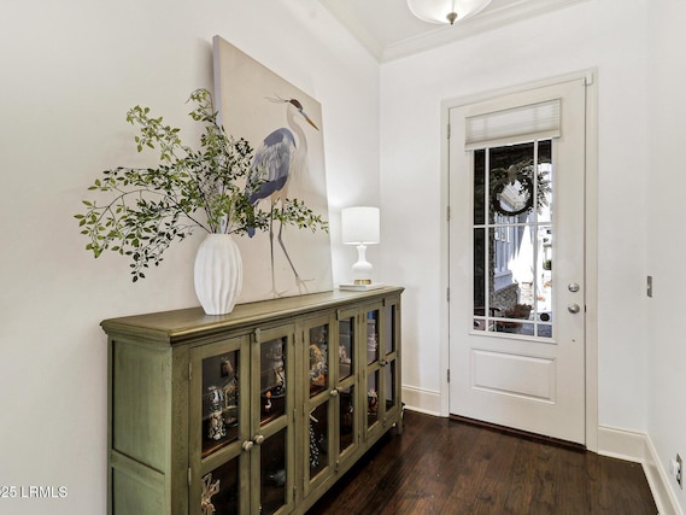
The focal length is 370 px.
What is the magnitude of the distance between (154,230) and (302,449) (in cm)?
112

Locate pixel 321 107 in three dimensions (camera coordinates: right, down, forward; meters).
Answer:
(-0.14, -1.01, 2.50)

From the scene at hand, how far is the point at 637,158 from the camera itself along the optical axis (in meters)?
2.21

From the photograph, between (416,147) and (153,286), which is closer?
(153,286)

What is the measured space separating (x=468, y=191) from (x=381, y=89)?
1.23 metres

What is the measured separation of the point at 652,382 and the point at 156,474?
2509mm

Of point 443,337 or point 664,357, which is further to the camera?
point 443,337

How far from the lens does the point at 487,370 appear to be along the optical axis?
2711 millimetres

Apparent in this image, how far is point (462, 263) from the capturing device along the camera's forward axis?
2.81 m

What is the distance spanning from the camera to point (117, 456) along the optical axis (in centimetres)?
134

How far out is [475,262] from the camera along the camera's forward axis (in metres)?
2.76

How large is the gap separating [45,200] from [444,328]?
2.52m

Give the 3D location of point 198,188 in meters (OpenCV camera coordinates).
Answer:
(-0.54, -0.26, 1.42)

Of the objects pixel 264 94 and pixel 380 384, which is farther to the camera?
pixel 380 384

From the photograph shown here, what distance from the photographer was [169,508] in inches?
46.2

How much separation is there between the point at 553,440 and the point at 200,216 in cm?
262

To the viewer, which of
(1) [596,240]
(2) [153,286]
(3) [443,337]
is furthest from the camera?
(3) [443,337]

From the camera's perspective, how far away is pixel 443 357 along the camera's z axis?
2883 millimetres

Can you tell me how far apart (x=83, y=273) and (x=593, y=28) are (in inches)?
124

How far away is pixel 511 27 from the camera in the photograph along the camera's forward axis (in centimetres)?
264

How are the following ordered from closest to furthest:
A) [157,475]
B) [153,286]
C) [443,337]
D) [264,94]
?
1. [157,475]
2. [153,286]
3. [264,94]
4. [443,337]

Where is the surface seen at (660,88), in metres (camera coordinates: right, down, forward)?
(1.69, -0.90, 1.90)

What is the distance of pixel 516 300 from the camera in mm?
2615
